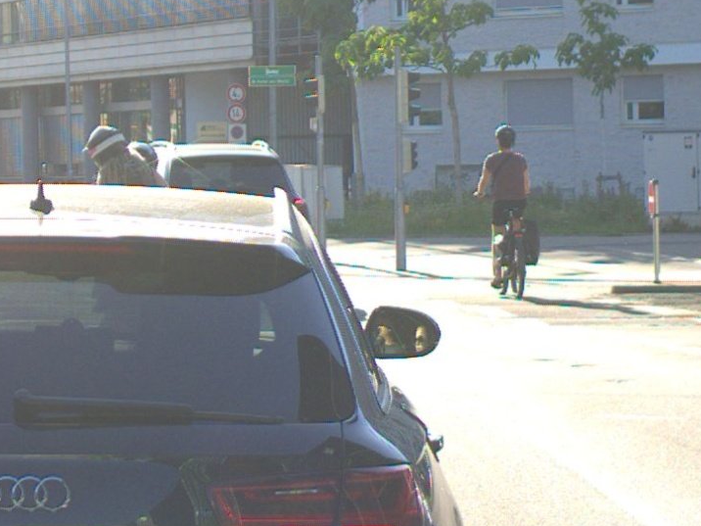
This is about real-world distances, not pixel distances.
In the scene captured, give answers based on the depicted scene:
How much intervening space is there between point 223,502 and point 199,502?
1.8 inches

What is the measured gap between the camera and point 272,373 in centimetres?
644

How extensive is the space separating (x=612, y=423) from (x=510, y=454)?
1916mm

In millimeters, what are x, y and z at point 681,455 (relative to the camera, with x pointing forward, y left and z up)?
(16473, -1613, -935)

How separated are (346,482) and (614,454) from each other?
33.8 feet

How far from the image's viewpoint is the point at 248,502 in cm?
643

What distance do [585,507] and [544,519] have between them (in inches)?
17.7

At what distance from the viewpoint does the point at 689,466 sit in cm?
1598

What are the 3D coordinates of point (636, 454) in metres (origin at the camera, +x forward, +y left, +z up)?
(16.62, -1.41, -0.94)

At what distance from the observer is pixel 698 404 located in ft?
64.5

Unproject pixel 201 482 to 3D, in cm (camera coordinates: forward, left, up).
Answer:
(632, 28, -41)

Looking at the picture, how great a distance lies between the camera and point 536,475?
1553cm

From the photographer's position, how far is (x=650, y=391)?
20533 mm

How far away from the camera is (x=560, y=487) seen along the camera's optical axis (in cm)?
1506

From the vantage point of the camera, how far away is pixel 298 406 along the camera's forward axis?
21.1 ft

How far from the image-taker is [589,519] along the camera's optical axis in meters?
13.9
